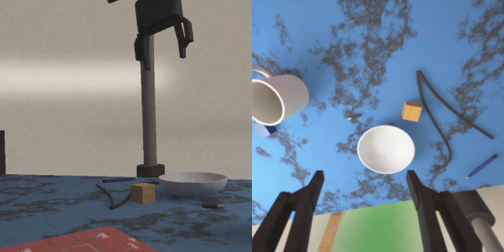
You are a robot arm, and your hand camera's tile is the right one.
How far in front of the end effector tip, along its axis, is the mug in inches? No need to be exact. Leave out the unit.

10

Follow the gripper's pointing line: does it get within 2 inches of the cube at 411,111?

no

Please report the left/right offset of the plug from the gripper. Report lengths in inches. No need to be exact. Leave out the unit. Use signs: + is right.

-1

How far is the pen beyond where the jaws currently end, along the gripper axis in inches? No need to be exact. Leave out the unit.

8

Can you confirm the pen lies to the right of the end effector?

yes

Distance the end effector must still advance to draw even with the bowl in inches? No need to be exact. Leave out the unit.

9

